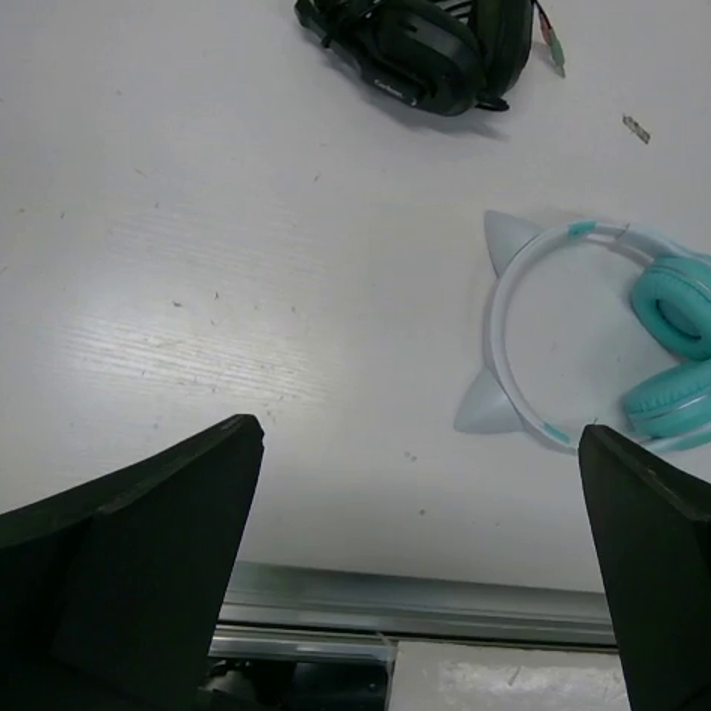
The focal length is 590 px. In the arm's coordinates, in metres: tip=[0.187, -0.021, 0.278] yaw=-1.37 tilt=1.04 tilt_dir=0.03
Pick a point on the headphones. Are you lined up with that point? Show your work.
Headphones: pixel (438, 60)
Going straight down, the gripper lands at: (325, 437)
Gap right in the image ≈ 0.060 m
Gap up in the image ≈ 0.248 m
Image right, in the arm's axes = (cos(yaw), sin(yaw)) = (cos(-1.37), sin(-1.37)) = (0.199, -0.980)
Image up, in the arm's axes = (-sin(yaw), cos(yaw)) = (0.980, 0.199)
Move = gap right * image right + gap up * image up = 0.060 * (0.199, -0.980) + 0.248 * (0.980, 0.199) = (0.255, -0.009) m
New position = tip + move = (0.187, -0.021) + (0.255, -0.009) = (0.442, -0.030) m
Distance to move = sqrt(0.255^2 + (-0.009)^2) = 0.255 m
Lined up (within 0.02 m)? 0.255 >= 0.02, so no
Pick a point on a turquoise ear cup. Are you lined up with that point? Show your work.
Turquoise ear cup: pixel (689, 300)
Going straight down, the gripper lands at: (325, 437)
Gap right in the image ≈ 0.247 m
Gap up in the image ≈ 0.099 m
Image right, in the arm's axes = (cos(yaw), sin(yaw)) = (cos(-1.37), sin(-1.37)) = (0.199, -0.980)
Image up, in the arm's axes = (-sin(yaw), cos(yaw)) = (0.980, 0.199)
Move = gap right * image right + gap up * image up = 0.247 * (0.199, -0.980) + 0.099 * (0.980, 0.199) = (0.146, -0.222) m
New position = tip + move = (0.187, -0.021) + (0.146, -0.222) = (0.333, -0.243) m
Distance to move = sqrt(0.146^2 + (-0.222)^2) = 0.266 m
Lined up (within 0.02 m)? 0.266 >= 0.02, so no
